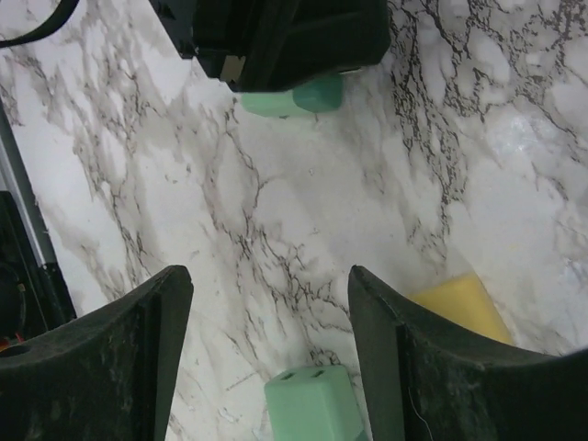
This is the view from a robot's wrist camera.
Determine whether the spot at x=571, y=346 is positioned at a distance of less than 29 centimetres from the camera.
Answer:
yes
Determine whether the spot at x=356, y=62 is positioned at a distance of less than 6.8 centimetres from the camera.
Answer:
no
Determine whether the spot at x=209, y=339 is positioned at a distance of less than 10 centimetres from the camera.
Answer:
no
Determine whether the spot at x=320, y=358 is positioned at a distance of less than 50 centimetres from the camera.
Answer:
yes
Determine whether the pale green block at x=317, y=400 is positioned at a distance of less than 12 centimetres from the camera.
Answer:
no
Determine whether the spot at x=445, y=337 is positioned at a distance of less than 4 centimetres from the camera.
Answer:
no
